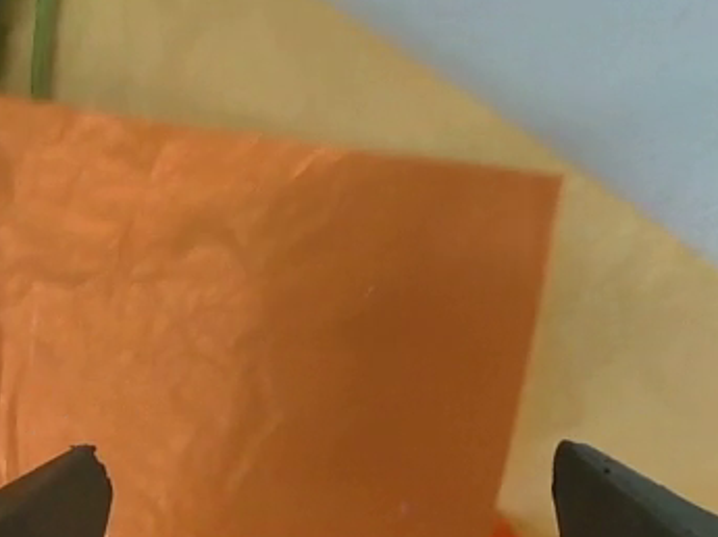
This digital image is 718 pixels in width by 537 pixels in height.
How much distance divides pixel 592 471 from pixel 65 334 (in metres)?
0.229

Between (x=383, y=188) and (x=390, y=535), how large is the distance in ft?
0.418

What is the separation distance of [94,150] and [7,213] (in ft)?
0.129

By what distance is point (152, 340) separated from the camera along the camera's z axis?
0.302 meters

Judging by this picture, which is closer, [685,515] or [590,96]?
[685,515]

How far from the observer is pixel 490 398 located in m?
0.291

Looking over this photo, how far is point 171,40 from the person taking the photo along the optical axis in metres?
0.324

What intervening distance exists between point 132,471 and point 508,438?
14.3 centimetres

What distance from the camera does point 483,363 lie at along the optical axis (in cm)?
29.1

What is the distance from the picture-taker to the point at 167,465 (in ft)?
0.996

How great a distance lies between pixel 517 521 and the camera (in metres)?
0.295

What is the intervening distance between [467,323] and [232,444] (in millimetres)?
99

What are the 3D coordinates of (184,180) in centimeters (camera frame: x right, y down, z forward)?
(-6.4, -3.2, 29.9)

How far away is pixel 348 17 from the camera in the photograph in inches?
12.30

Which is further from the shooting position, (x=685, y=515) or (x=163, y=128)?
(x=163, y=128)

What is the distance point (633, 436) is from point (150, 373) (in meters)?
0.180

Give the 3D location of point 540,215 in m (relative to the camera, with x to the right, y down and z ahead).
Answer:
(0.063, -0.018, 0.291)

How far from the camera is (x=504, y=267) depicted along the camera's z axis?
0.292m

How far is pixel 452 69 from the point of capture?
12.05 inches

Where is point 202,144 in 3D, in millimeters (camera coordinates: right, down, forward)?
(-57, -44, 300)
